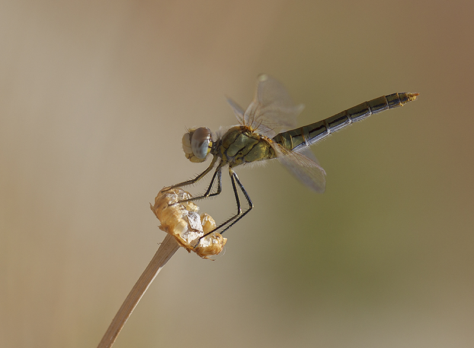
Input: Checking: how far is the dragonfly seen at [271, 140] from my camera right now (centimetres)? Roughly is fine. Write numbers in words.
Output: Six centimetres
